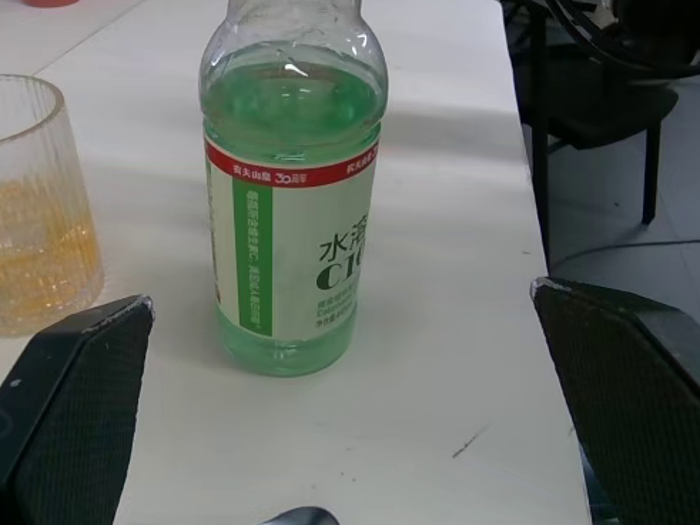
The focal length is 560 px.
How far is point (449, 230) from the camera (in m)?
0.314
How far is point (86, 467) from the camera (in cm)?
7.0
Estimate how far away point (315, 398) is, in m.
0.225
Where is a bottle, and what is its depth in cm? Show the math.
Position in the image: (294, 69)
Endpoints: (206, 144), (377, 144)
Span in the image = 377 - 206 = 171 px
Physical span ≈ 5.4 cm
Depth = focal length × physical span / span in the image = 560 × 5.4 / 171 = 17.7 cm
